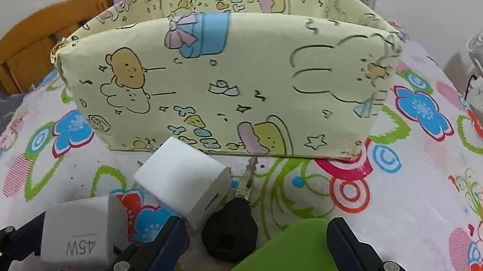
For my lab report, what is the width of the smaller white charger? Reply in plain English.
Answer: It's about 5.2 cm across.
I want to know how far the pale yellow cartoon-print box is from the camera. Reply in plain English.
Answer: Close to 10.5 cm.
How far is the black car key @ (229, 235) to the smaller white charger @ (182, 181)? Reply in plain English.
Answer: It's about 4.0 cm.
